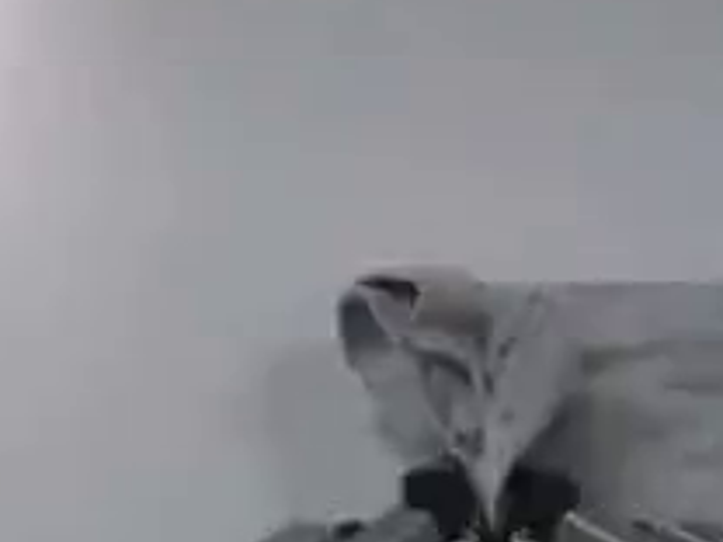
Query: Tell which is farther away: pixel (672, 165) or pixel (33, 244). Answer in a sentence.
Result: It's pixel (672, 165).
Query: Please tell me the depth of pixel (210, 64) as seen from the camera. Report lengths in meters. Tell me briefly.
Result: Roughly 0.372 m from the viewpoint.
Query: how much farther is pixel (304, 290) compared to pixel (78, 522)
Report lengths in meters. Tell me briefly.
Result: Approximately 0.061 m.
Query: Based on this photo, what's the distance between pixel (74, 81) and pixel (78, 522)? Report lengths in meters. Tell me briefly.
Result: Roughly 0.184 m.
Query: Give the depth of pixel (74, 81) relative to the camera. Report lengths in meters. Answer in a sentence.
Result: That's 0.356 m.
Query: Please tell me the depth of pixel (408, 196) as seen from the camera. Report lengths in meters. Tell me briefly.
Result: About 0.307 m.
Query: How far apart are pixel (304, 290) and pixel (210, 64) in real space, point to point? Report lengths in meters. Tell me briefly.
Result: Best guess: 0.131 m.
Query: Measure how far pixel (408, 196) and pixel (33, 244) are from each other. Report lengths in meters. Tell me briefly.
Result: Somewhere around 0.097 m.
